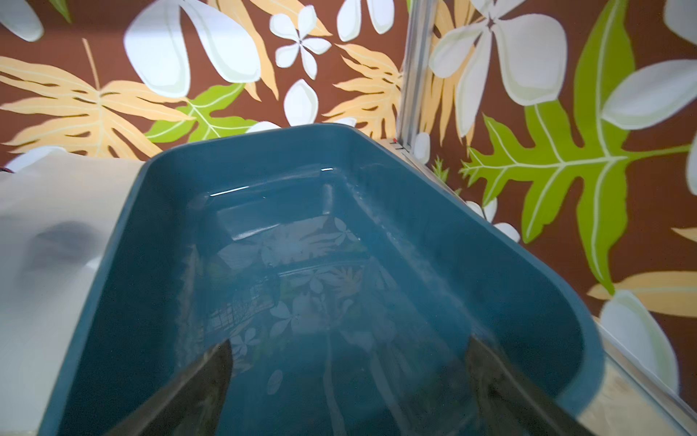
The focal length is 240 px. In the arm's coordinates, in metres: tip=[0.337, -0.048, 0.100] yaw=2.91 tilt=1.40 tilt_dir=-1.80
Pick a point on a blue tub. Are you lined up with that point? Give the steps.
Blue tub: pixel (286, 242)
Where the gripper would land if lowered straight down: (347, 435)
Gap right in the image ≈ -0.068 m
Gap up in the image ≈ 0.153 m
Image right, in the arm's axes = (cos(yaw), sin(yaw)) = (cos(2.91), sin(2.91)) = (-0.973, 0.230)
Image up, in the arm's axes = (-sin(yaw), cos(yaw)) = (-0.230, -0.973)
Move = gap right × image right + gap up × image up = -0.068 × (-0.973, 0.230) + 0.153 × (-0.230, -0.973) = (0.031, -0.165) m
New position = tip + move = (0.337, -0.048) + (0.031, -0.165) = (0.368, -0.213) m
Length of the move = √(0.031² + (-0.165)²) = 0.168 m
Lined up (within 0.02 m)? 0.168 ≥ 0.02, so no
